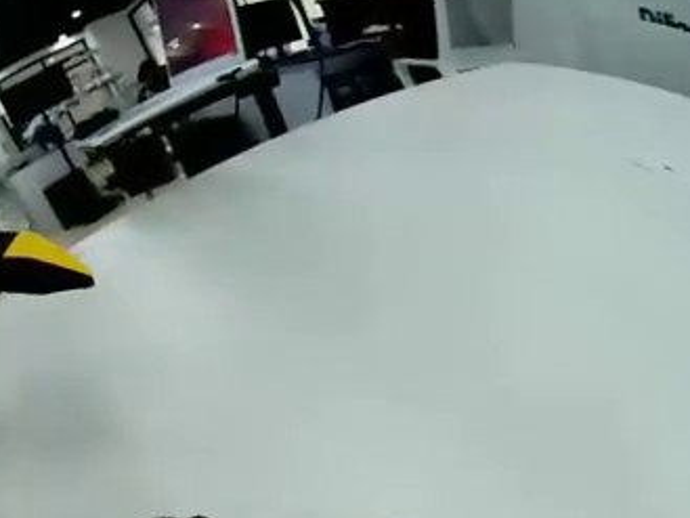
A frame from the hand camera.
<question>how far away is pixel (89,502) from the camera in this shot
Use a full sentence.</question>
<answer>The z-distance from the camera to pixel (89,502) is 14.9 centimeters.</answer>
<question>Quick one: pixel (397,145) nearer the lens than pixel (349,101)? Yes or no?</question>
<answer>yes</answer>
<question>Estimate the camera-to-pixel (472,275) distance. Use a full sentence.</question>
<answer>The estimated depth of pixel (472,275) from the camera is 24.8 centimeters.</answer>
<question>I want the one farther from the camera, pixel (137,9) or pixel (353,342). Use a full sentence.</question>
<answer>From the camera's viewpoint, the farther of pixel (137,9) and pixel (353,342) is pixel (137,9).</answer>
